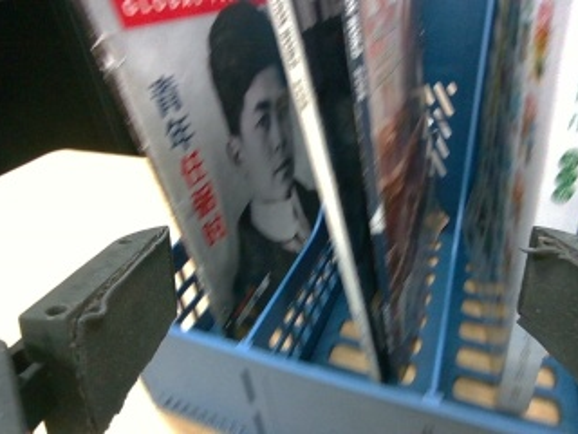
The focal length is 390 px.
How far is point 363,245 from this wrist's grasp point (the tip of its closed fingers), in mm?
88

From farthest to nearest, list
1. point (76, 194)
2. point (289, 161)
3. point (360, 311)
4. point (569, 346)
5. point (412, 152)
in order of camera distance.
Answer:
point (76, 194) > point (289, 161) > point (412, 152) > point (360, 311) > point (569, 346)

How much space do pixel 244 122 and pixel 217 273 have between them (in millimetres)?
100

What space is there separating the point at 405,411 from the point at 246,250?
14.8 cm

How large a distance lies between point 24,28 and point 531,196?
5.742 feet

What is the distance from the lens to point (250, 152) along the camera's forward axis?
26.8 centimetres

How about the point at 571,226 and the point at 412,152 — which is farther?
the point at 412,152

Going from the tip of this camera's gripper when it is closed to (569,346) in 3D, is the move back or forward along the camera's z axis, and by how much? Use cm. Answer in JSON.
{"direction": "back", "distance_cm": 3.7}

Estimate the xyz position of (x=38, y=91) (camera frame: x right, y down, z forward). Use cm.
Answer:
(-93.2, -46.9, 151.5)

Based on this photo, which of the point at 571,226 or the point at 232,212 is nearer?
the point at 571,226

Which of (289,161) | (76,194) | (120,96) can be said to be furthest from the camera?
(76,194)

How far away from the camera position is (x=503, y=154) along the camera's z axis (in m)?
0.21

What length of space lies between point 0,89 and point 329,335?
5.320ft

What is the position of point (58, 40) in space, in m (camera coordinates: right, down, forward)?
(-0.854, -0.656, 1.505)

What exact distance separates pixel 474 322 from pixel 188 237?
0.690 ft

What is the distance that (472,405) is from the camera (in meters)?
0.23

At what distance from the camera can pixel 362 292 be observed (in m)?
0.20

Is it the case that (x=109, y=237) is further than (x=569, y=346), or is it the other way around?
(x=109, y=237)

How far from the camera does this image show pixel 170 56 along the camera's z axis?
0.660 ft

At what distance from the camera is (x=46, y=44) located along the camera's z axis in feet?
4.88

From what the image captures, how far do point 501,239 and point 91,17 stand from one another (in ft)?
0.74

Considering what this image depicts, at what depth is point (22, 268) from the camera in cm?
40.5

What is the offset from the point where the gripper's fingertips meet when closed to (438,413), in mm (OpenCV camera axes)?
(39, 65, 28)

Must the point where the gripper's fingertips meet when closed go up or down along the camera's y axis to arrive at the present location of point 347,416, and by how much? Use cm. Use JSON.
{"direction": "down", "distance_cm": 8.0}

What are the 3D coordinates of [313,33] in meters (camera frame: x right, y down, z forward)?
(0.010, -0.071, 0.152)

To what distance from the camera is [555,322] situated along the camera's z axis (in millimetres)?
78

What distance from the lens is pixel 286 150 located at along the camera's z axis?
0.32 m
